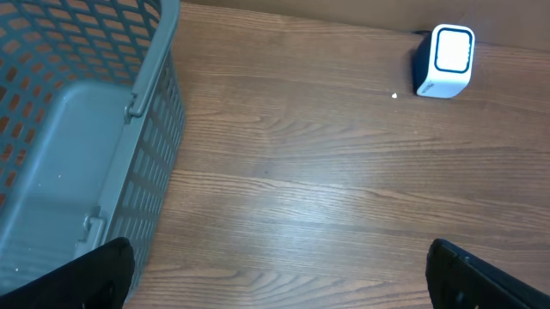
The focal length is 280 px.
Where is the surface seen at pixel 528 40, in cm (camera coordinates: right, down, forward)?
(57.8, -26.3, 63.5)

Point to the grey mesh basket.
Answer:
[102,147]

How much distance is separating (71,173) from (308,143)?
1.424 feet

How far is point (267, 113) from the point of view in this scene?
558mm

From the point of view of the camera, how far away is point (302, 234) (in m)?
0.498

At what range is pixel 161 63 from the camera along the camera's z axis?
0.875ft

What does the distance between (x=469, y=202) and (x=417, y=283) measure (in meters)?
0.193

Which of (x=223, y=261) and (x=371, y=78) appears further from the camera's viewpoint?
(x=371, y=78)

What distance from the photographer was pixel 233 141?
0.536m

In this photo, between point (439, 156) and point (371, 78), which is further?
point (371, 78)

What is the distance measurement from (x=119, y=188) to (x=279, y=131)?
0.355 m

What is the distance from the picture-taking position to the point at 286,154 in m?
0.538

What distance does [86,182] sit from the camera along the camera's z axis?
488 mm

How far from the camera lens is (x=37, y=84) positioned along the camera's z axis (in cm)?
46.3

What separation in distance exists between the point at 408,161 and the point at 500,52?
380 millimetres

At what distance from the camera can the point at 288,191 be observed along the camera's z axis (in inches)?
20.36

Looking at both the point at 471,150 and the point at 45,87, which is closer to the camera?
the point at 45,87

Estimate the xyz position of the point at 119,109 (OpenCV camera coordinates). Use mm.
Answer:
(-302, -88, 530)
